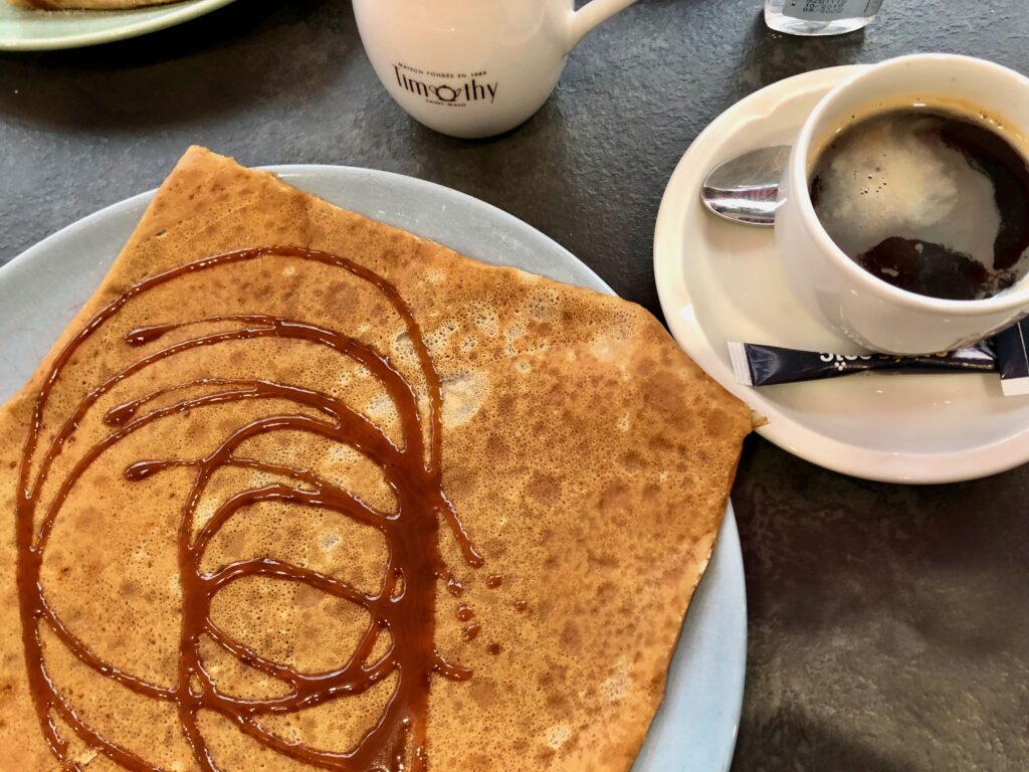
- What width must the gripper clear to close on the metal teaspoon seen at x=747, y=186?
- Probably around 3.2 centimetres.
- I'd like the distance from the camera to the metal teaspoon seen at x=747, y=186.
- Looks like 34.9 centimetres.
